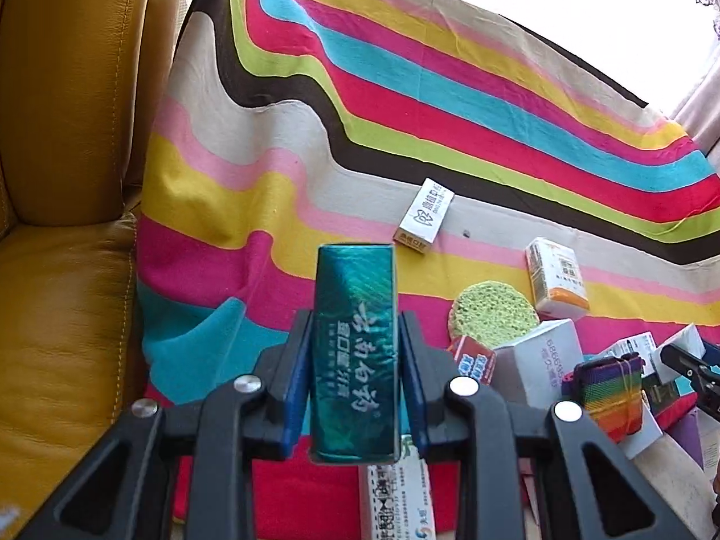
How wide is the teal box at (x=354, y=350) from the gripper's point of view in inches?
Answer:
1.0 in.
What's the z-distance of the striped cloth at (x=467, y=100) from the camera in inches?
Answer:
17.2 in.
distance from camera to the white carton at (x=399, y=510) in inches?
Answer:
4.7 in.
Determine the distance from the teal box at (x=354, y=350) to the white carton at (x=399, y=510). Use inches.
Answer:
3.7 in.
